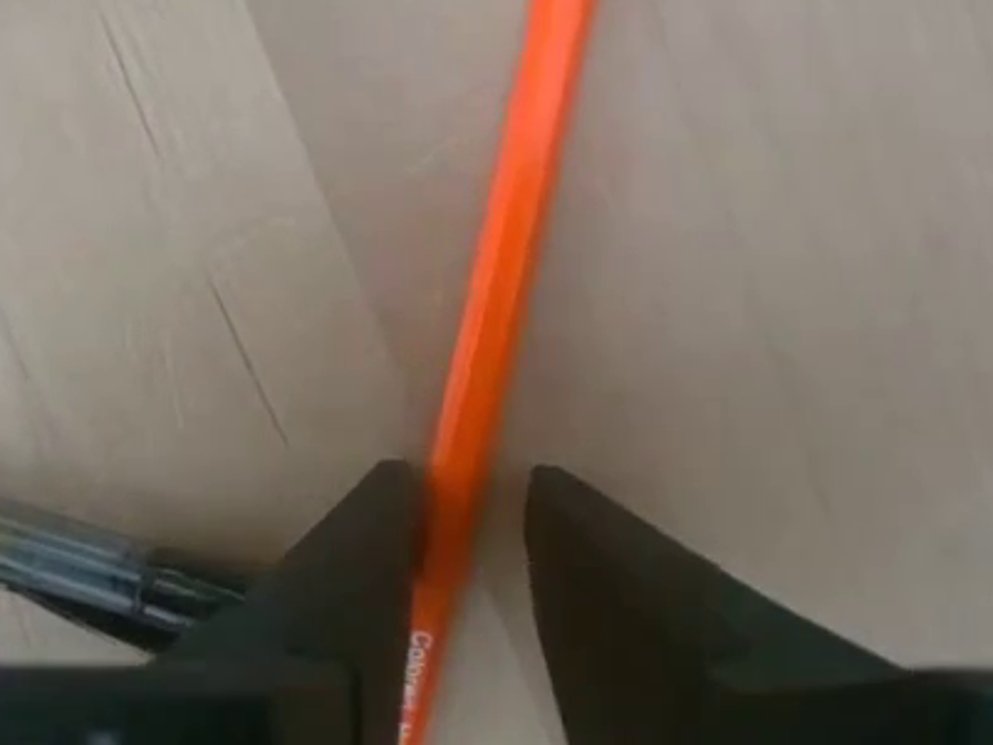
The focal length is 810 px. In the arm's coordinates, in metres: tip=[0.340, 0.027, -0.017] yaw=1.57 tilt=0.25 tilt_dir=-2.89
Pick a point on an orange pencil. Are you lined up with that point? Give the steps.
Orange pencil: pixel (508, 258)
Going straight down, the gripper lands at: (478, 515)
Gap right in the picture ≈ 0.003 m
Gap up in the picture ≈ 0.034 m
Picture right, in the arm's axes = (cos(yaw), sin(yaw)) = (cos(1.57), sin(1.57)) = (0.001, 1.000)
Picture up, in the arm's axes = (-sin(yaw), cos(yaw)) = (-1.000, 0.001)
Move = gap right × picture right + gap up × picture up = 0.003 × (0.001, 1.000) + 0.034 × (-1.000, 0.001) = (-0.034, 0.003) m
New position = tip + move = (0.340, 0.027) + (-0.034, 0.003) = (0.306, 0.030) m
Length of the move = √((-0.034)² + 0.003²) = 0.034 m
Lined up (within 0.02 m)? 0.034 ≥ 0.02, so no
